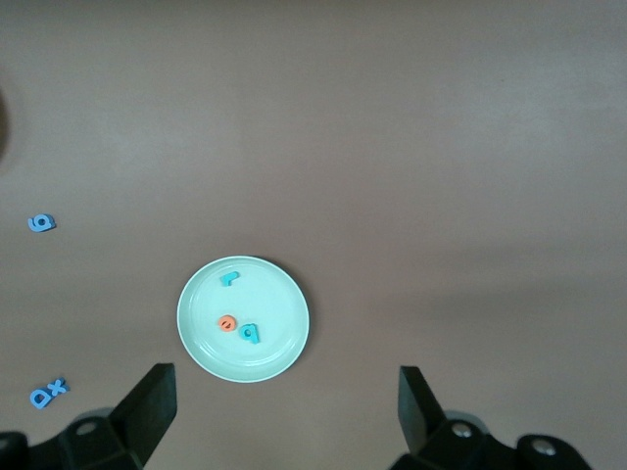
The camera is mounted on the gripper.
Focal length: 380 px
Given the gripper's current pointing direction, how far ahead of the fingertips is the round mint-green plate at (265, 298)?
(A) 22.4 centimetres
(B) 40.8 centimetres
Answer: (B) 40.8 centimetres
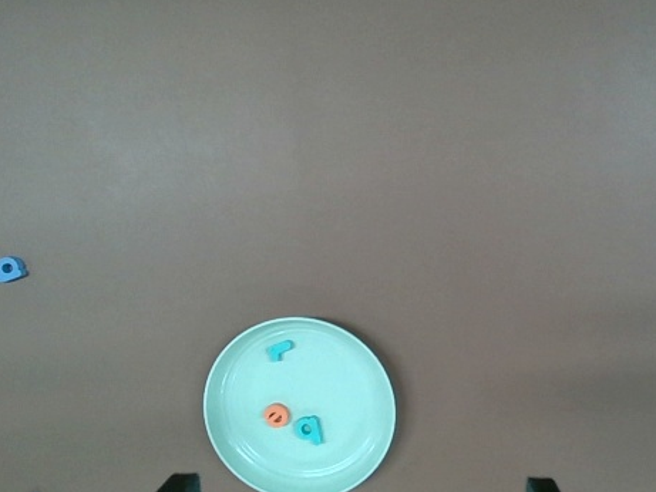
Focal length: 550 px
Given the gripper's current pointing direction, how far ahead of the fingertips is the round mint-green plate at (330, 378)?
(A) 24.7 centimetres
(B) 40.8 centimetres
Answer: (B) 40.8 centimetres
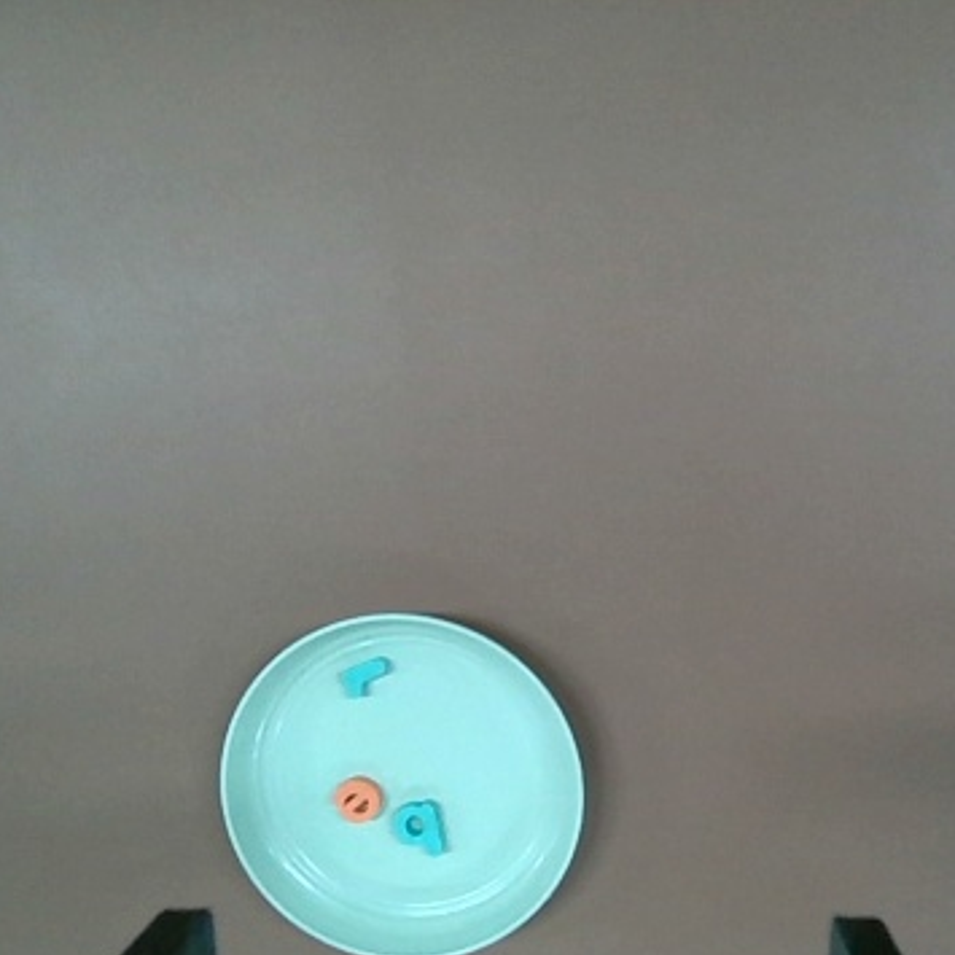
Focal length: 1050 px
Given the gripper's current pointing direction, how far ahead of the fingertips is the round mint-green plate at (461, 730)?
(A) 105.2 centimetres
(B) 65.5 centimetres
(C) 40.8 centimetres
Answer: (C) 40.8 centimetres
